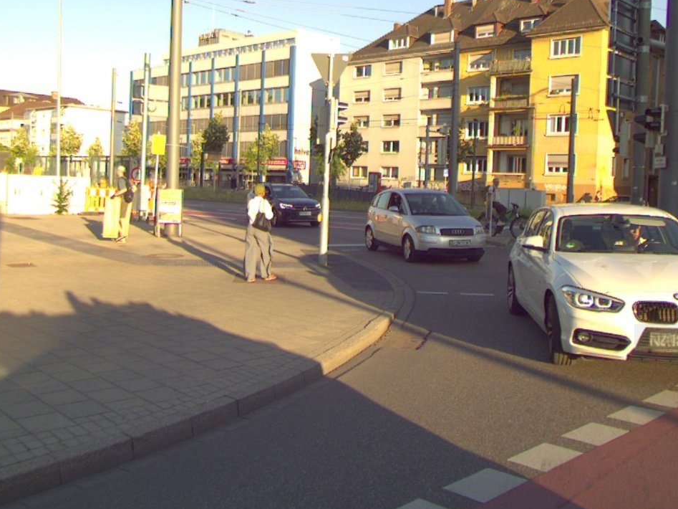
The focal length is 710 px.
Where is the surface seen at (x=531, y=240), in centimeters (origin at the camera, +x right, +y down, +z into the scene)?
(206, -16, 795)

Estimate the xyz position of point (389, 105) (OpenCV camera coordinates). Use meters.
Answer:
(5.46, -15.57, 77.46)

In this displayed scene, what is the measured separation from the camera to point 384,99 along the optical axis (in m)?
77.8

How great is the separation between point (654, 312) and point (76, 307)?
596 centimetres

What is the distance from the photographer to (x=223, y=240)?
17851 mm

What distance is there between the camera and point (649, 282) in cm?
636

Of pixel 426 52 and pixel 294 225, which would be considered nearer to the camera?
pixel 294 225

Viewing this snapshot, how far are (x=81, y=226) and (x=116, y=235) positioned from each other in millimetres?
3890

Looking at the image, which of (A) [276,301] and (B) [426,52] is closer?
(A) [276,301]

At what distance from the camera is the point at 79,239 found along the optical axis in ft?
53.5

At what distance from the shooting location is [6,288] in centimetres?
939

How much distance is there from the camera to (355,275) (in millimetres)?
12618

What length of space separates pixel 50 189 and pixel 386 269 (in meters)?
16.8

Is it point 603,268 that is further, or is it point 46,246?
point 46,246

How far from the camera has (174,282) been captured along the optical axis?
10668 millimetres

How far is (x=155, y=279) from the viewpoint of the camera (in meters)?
11.0

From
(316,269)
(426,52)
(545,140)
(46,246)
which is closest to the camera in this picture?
(316,269)

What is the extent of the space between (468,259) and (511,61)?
54.4m

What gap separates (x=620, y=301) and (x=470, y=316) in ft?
9.40

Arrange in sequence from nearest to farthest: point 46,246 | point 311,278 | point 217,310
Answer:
point 217,310, point 311,278, point 46,246

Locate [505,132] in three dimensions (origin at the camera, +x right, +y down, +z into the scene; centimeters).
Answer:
(1527, -1095, 6703)

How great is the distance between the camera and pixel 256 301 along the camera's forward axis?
9176mm

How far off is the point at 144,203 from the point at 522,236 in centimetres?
1752
